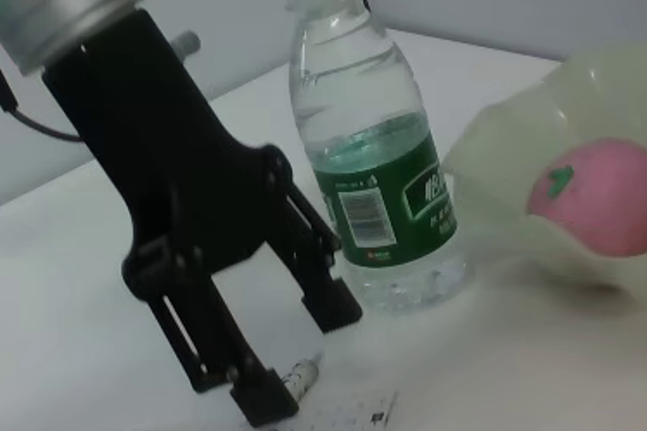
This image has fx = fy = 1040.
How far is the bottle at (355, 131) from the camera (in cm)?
48.6
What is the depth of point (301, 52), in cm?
48.7
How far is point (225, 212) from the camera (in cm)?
38.3
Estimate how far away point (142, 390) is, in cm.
54.3
